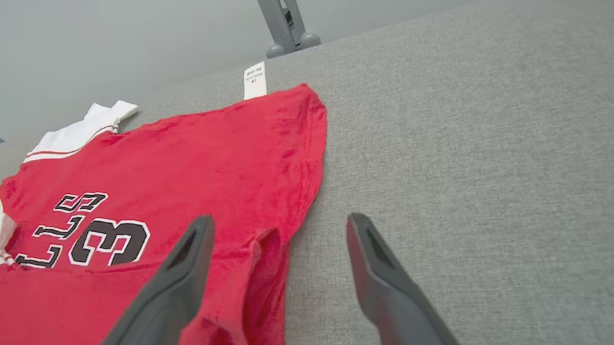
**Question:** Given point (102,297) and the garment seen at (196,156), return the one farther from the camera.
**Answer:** garment seen at (196,156)

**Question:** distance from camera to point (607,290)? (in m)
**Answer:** 0.151

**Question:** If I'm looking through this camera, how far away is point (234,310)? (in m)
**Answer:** 0.143

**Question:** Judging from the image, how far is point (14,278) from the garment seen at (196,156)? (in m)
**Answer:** 0.179

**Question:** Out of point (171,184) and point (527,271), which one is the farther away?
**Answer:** point (171,184)

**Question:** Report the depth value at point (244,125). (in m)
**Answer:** 0.285

